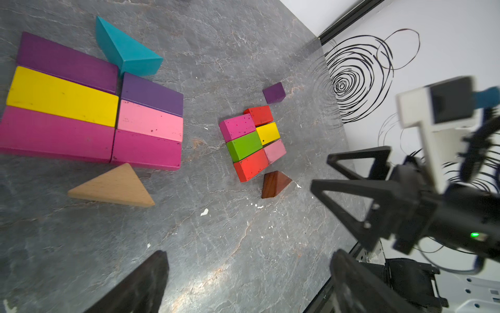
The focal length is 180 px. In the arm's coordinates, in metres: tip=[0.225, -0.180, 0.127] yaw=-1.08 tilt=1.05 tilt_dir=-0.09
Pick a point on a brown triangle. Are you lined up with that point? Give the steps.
Brown triangle: at (276, 180)
Going straight down, the gripper lands at: (167, 243)
Offset right in the picture ≈ 0.144 m
Offset up in the picture ≈ 0.076 m
Picture right, in the arm's axes = (cos(yaw), sin(yaw)) = (cos(-1.08), sin(-1.08)) = (0.471, -0.882)
Picture up, in the arm's axes = (-sin(yaw), cos(yaw)) = (0.882, 0.471)
Move = offset right · picture right + offset up · picture up = 0.144 · (0.471, -0.882) + 0.076 · (0.882, 0.471) = (0.135, -0.091) m
Goal = tip + move = (0.225, -0.180) + (0.135, -0.091) = (0.360, -0.271) m
Distance to move = √(0.135² + (-0.091)²) = 0.163 m
Lined up (within 0.02 m)? 0.163 ≥ 0.02, so no
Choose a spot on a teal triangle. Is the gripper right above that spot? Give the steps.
Teal triangle: at (125, 52)
Going straight down, the gripper lands at: (167, 243)
Offset right in the picture ≈ -0.072 m
Offset up in the picture ≈ 0.159 m
Picture right, in the arm's axes = (cos(yaw), sin(yaw)) = (cos(-1.08), sin(-1.08)) = (0.471, -0.882)
Picture up, in the arm's axes = (-sin(yaw), cos(yaw)) = (0.882, 0.471)
Move = offset right · picture right + offset up · picture up = -0.072 · (0.471, -0.882) + 0.159 · (0.882, 0.471) = (0.106, 0.138) m
Goal = tip + move = (0.225, -0.180) + (0.106, 0.138) = (0.331, -0.042) m
Distance to move = √(0.106² + 0.138²) = 0.174 m
Lined up (within 0.02 m)? 0.174 ≥ 0.02, so no
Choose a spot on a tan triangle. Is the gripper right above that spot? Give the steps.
Tan triangle: at (117, 187)
Going straight down, the gripper lands at: (167, 243)
Offset right in the picture ≈ -0.055 m
Offset up in the picture ≈ 0.042 m
Picture right, in the arm's axes = (cos(yaw), sin(yaw)) = (cos(-1.08), sin(-1.08)) = (0.471, -0.882)
Picture up, in the arm's axes = (-sin(yaw), cos(yaw)) = (0.882, 0.471)
Move = offset right · picture right + offset up · picture up = -0.055 · (0.471, -0.882) + 0.042 · (0.882, 0.471) = (0.011, 0.068) m
Goal = tip + move = (0.225, -0.180) + (0.011, 0.068) = (0.236, -0.112) m
Distance to move = √(0.011² + 0.068²) = 0.069 m
Lined up (within 0.02 m)? 0.069 ≥ 0.02, so no
